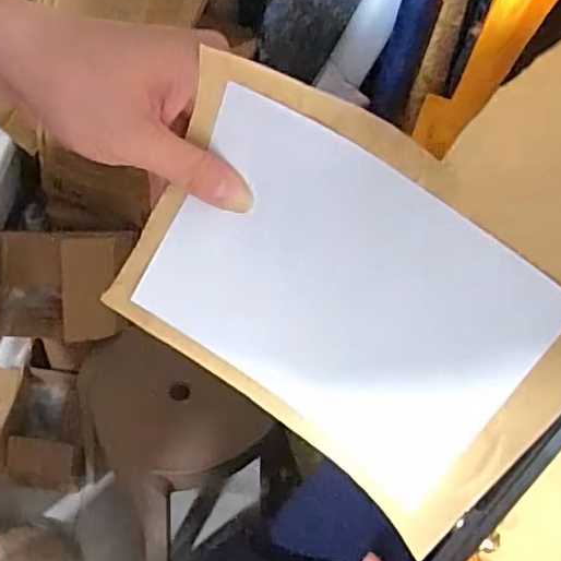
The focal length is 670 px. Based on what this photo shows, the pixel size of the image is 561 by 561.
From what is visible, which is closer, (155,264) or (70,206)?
(155,264)

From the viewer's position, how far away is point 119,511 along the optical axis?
4.112 feet

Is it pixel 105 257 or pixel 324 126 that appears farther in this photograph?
pixel 105 257

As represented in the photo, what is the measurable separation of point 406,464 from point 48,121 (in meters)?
0.21

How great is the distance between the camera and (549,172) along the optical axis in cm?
22.5

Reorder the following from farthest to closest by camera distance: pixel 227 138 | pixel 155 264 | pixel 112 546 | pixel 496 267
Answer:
pixel 112 546
pixel 155 264
pixel 227 138
pixel 496 267

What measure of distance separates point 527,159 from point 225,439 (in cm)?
77.3

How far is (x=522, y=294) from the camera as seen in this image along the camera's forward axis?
0.25 m

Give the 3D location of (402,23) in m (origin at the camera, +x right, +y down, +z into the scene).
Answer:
(0.183, -0.388, 1.011)

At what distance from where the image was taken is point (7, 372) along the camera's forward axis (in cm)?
125.2

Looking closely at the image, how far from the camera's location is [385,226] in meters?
0.28

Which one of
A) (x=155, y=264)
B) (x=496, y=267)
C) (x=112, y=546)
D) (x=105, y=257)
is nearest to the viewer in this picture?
(x=496, y=267)

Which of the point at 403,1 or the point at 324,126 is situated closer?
the point at 324,126

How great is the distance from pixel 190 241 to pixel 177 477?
659 millimetres

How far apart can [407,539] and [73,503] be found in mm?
1109

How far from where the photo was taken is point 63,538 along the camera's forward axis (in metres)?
1.21

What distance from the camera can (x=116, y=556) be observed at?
1.21 metres

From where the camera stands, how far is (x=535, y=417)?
25.8 cm

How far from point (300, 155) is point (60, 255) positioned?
0.75 metres

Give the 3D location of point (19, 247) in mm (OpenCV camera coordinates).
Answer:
(-381, -48, 965)

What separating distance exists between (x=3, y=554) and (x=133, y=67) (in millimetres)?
1156

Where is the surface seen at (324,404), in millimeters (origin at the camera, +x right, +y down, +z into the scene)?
(21, 58, 314)

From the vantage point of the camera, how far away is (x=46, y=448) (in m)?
1.23
